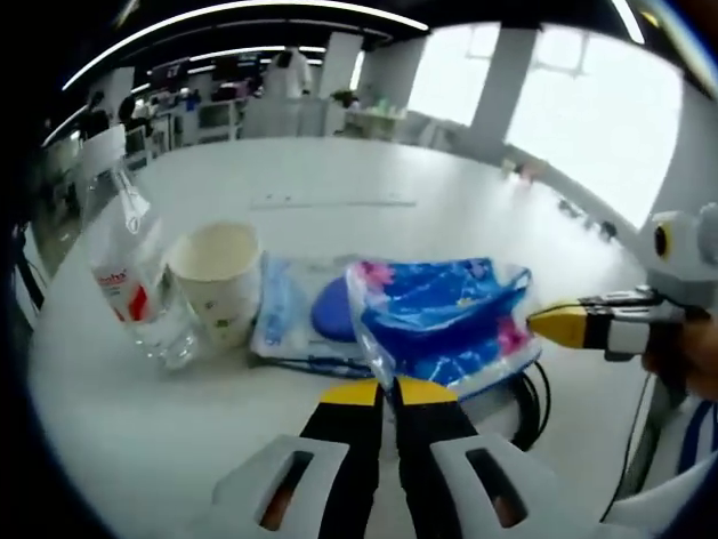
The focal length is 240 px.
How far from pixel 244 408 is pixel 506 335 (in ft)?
0.640

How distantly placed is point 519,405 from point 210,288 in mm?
265

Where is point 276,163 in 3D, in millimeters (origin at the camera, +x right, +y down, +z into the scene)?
(-204, -256, 529)

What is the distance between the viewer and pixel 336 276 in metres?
0.240

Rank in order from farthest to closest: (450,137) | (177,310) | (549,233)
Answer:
(450,137)
(549,233)
(177,310)

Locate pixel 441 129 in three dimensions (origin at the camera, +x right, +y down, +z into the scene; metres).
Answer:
(0.915, -1.637, 2.370)

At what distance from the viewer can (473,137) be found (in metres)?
2.425

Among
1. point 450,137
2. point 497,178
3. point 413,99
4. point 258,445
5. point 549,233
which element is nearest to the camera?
point 258,445

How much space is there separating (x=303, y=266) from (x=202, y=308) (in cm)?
11.4

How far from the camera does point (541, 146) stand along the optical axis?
166.3 cm

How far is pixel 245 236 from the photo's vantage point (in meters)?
0.164

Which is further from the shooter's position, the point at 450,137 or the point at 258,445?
the point at 450,137

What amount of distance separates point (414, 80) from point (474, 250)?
436.9 cm

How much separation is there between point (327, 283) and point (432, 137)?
113.02 inches

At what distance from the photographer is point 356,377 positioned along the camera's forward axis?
0.581ft

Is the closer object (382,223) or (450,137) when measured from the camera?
(382,223)

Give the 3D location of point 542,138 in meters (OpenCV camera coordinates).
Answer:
(1.766, -1.323, 1.619)

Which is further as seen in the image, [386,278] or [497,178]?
[497,178]

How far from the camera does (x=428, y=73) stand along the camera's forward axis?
2.869m

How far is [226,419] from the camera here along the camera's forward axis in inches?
5.20

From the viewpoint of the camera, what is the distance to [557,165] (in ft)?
5.127

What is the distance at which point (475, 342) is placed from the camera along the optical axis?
138 mm

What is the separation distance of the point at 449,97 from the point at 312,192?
137.24 inches
